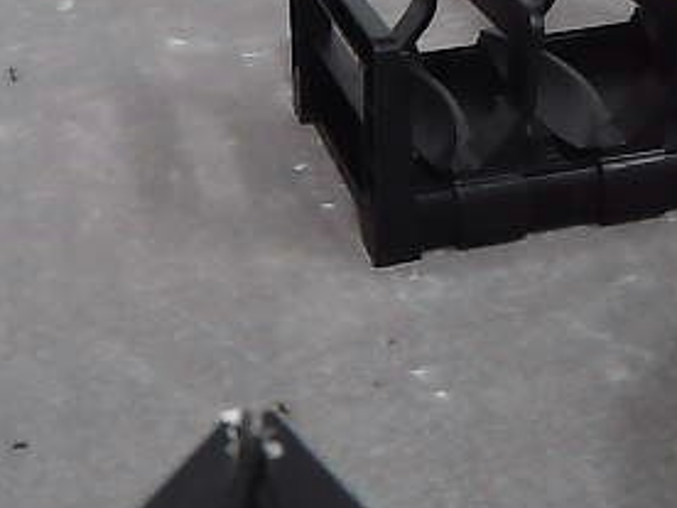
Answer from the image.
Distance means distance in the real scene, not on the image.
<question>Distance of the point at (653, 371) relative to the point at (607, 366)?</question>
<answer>roughly 1.2 centimeters</answer>
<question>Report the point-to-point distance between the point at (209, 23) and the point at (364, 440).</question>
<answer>roughly 29.8 centimeters</answer>
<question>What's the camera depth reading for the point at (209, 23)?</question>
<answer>roughly 53.9 centimeters</answer>
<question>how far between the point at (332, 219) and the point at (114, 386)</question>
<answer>roughly 10.8 centimeters</answer>
